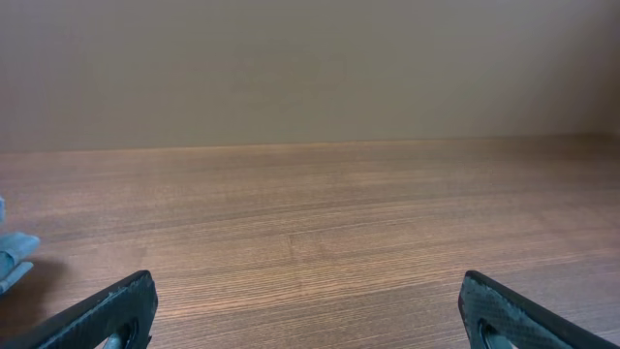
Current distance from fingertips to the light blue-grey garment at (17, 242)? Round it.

34 cm

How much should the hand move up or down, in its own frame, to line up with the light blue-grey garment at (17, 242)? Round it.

11 cm down

